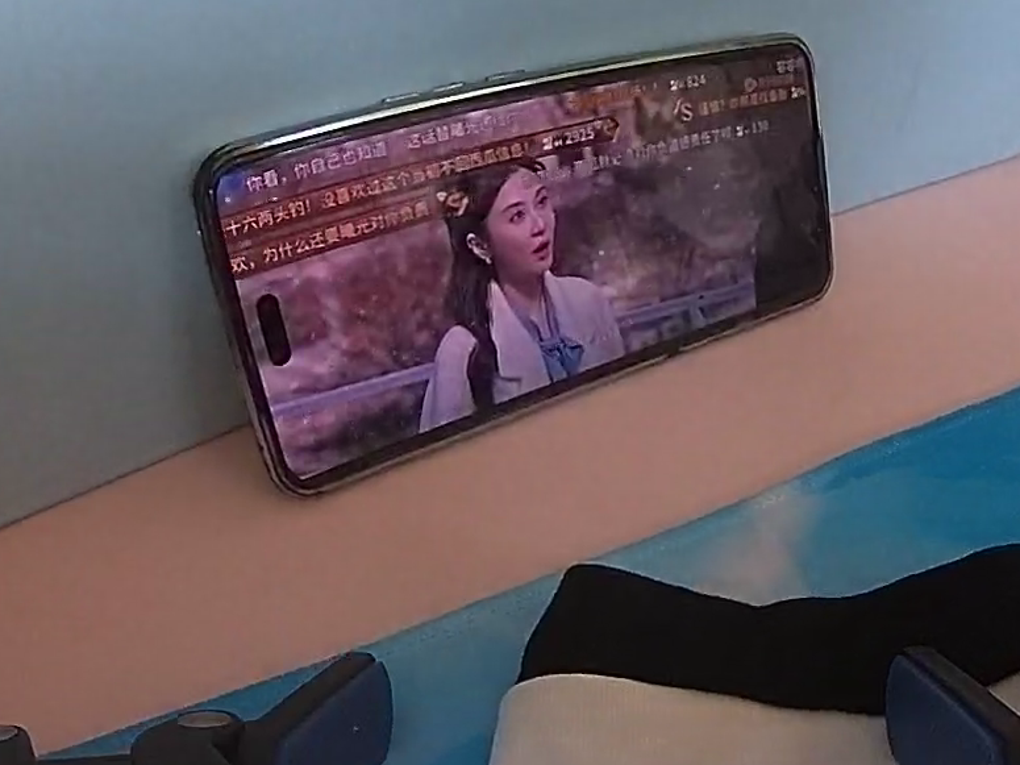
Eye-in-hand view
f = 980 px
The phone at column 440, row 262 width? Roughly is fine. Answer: Approximately 7 cm.
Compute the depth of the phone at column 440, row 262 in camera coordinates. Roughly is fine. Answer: 19 cm from the camera.
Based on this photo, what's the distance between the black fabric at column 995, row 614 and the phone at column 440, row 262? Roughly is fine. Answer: 12 cm
